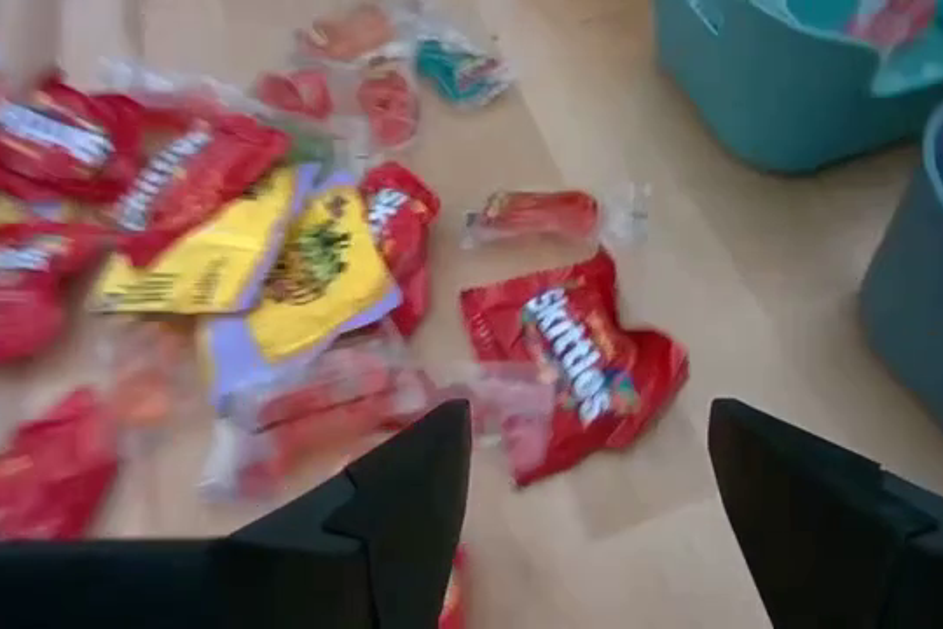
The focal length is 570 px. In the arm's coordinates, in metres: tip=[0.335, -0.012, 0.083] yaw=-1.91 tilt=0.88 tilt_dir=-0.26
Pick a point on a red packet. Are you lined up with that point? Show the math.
Red packet: at (571, 357)
Where the gripper would land, going straight down: (594, 508)
Offset right in the image ≈ -0.005 m
Offset up in the image ≈ 0.048 m
Image right, in the arm's axes = (cos(yaw), sin(yaw)) = (cos(-1.91), sin(-1.91)) = (-0.333, -0.943)
Image up, in the arm's axes = (-sin(yaw), cos(yaw)) = (0.943, -0.333)
Move = offset right · image right + offset up · image up = -0.005 · (-0.333, -0.943) + 0.048 · (0.943, -0.333) = (0.047, -0.011) m
New position = tip + move = (0.335, -0.012) + (0.047, -0.011) = (0.382, -0.023) m
Distance to move = √(0.047² + (-0.011)²) = 0.048 m
Lined up (within 0.02 m)? 0.048 ≥ 0.02, so no
